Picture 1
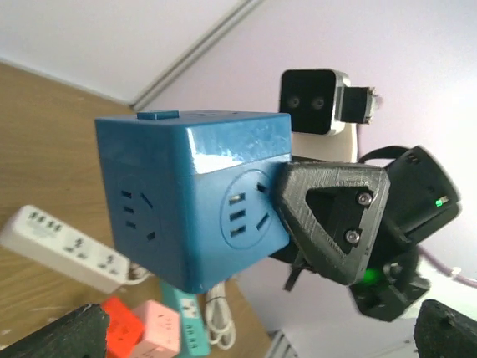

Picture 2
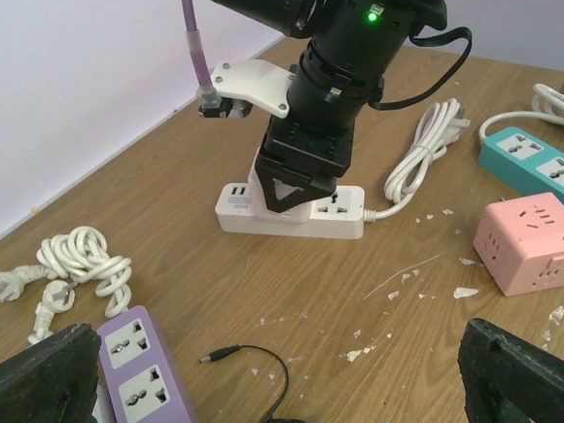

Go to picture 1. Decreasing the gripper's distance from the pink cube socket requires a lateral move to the left.
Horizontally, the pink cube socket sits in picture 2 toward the right.
